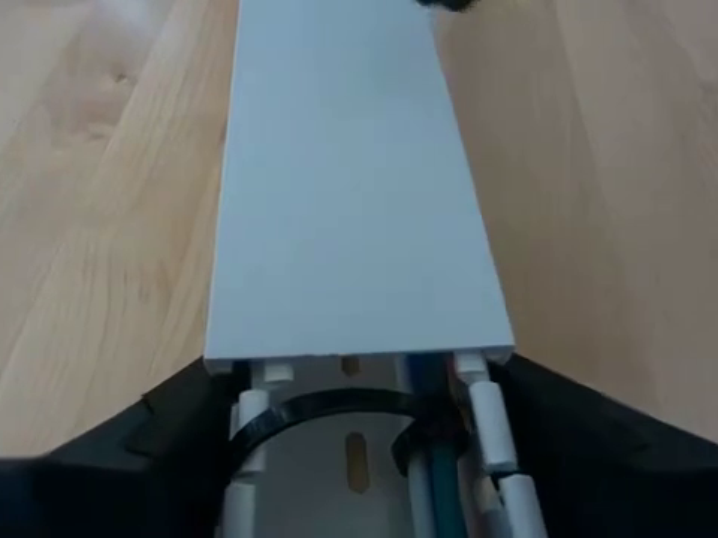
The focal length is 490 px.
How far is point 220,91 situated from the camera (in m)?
0.192

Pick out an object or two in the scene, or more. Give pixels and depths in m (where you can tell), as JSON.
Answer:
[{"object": "flat white cover", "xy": [350, 195], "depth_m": 0.100}, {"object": "thin black strip", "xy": [307, 416]}]

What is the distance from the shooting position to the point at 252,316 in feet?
0.274

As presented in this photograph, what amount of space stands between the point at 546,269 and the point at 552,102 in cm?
7.4

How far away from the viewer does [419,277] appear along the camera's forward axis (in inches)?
3.55

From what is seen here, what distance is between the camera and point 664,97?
0.605 feet

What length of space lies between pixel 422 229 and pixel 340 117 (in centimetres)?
3.6

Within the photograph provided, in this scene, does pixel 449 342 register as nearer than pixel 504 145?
Yes

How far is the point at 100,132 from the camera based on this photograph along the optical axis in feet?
0.597

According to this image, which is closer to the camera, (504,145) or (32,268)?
(32,268)

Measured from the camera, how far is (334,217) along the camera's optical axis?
96 mm

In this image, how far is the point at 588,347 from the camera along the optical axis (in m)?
0.134

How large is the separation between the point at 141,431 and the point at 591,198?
14.9 centimetres

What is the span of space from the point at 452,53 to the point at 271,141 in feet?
0.408

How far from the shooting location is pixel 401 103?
118 mm

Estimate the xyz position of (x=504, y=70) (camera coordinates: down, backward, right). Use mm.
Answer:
(-77, -194, 56)

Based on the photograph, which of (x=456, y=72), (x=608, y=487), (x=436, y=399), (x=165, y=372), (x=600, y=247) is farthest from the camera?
(x=456, y=72)

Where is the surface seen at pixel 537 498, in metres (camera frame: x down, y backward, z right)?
(0.037, -0.080, 0.029)
